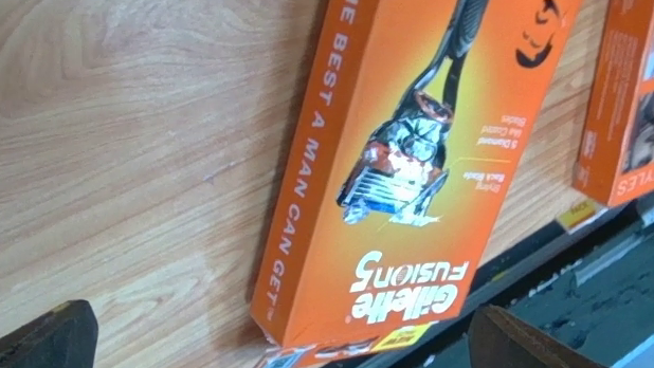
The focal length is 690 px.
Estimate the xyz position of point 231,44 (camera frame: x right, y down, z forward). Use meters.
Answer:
(-0.030, -0.043, 0.217)

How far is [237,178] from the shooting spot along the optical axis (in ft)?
0.783

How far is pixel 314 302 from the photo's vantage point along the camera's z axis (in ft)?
0.808

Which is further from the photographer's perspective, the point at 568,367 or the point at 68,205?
the point at 68,205

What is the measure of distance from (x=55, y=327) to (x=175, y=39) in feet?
0.359

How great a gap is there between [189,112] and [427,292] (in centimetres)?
12.9

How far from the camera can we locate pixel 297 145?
23.3 cm

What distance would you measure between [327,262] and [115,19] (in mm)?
107

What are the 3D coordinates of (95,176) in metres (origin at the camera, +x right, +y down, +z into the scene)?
(-0.072, -0.002, 0.209)

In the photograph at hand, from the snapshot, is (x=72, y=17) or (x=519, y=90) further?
(x=519, y=90)

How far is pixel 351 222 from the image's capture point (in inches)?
9.49

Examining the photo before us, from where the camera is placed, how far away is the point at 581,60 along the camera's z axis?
1.041 ft

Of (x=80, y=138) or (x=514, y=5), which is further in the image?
(x=514, y=5)

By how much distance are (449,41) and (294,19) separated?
51mm

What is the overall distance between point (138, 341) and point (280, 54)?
11.4 cm

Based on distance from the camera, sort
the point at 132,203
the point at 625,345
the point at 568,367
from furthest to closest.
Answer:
the point at 625,345, the point at 132,203, the point at 568,367

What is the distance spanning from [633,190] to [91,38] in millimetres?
265

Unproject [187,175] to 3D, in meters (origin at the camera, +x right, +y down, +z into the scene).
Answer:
(-0.047, -0.003, 0.227)

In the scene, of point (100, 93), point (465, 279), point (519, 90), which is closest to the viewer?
point (100, 93)

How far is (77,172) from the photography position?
205mm

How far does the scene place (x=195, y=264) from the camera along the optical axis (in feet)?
0.799

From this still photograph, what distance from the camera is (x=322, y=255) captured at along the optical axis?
0.238m

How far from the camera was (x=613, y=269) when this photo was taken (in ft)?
1.354
